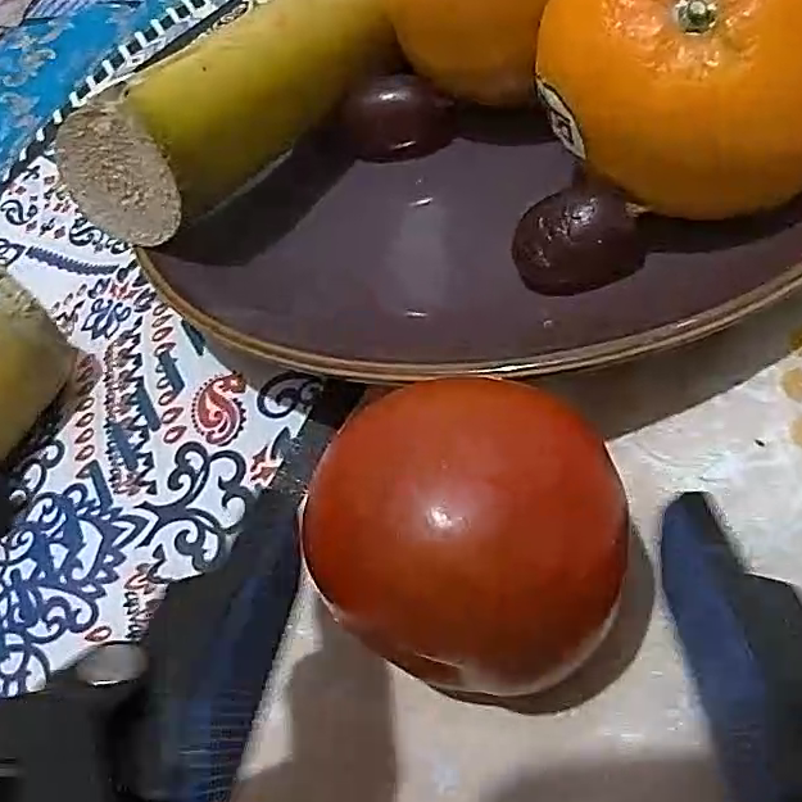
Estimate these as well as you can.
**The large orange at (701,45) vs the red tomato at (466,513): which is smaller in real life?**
red tomato

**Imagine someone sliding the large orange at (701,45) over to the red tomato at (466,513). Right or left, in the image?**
left

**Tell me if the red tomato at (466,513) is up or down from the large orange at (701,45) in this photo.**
down

